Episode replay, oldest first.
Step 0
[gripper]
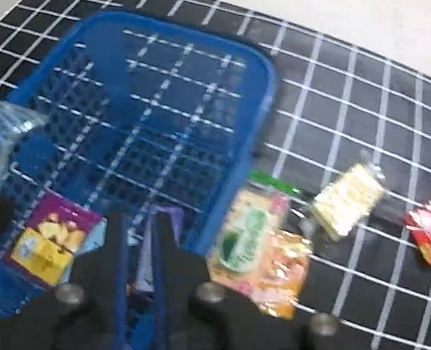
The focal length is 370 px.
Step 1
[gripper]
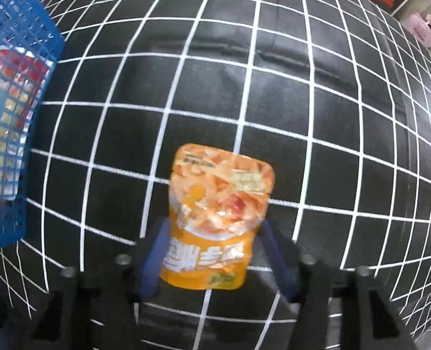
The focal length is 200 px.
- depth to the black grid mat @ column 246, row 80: 19.1 cm
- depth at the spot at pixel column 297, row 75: 19.3 cm
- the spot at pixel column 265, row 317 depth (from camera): 17.3 cm
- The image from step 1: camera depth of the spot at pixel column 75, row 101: 18.8 cm
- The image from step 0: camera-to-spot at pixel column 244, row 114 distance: 31.2 cm
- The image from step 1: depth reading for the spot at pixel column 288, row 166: 18.6 cm
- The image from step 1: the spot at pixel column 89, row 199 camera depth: 18.1 cm
